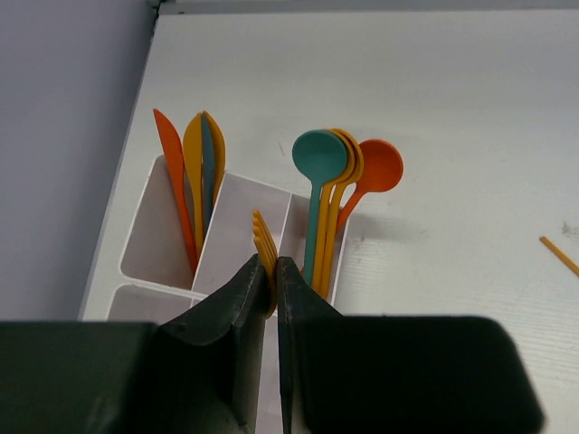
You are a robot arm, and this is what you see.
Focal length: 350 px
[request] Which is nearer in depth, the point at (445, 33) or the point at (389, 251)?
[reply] the point at (389, 251)
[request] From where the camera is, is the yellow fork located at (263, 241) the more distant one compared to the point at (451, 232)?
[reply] no
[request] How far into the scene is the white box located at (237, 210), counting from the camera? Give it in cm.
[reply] 29.7 cm
